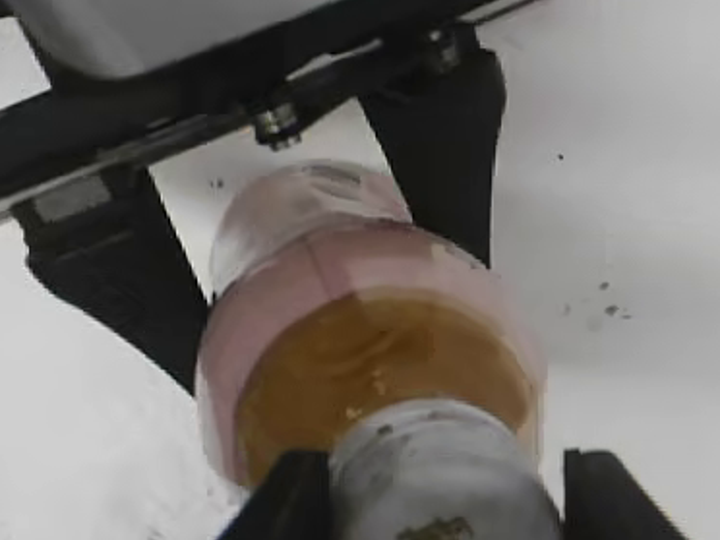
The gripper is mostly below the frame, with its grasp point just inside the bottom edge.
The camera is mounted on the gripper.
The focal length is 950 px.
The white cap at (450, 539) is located 0.4 inches from the end effector's fingertips.
